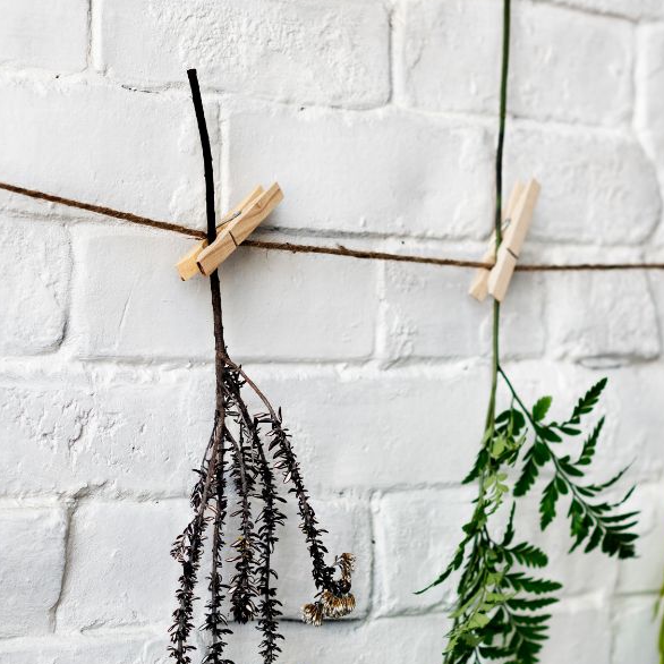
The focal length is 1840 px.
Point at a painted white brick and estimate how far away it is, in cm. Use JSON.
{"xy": [49, 138], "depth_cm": 96.3}
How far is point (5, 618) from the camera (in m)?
0.96
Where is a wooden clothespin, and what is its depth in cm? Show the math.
Pixel: (509, 244)
Edges: (481, 300), (534, 178)
Apparent size = sqrt((534 - 481)**2 + (300 - 178)**2) = 133 px
Physical size ~ 7.7 cm
Depth = focal length * physical size / apparent size = 1840 * 7.7 / 133 = 106.5 cm
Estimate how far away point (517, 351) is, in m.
1.10
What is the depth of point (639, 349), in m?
1.13
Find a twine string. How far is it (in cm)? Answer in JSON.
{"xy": [335, 247], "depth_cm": 103.4}
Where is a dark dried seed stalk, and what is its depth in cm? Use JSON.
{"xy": [240, 593], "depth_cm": 96.0}
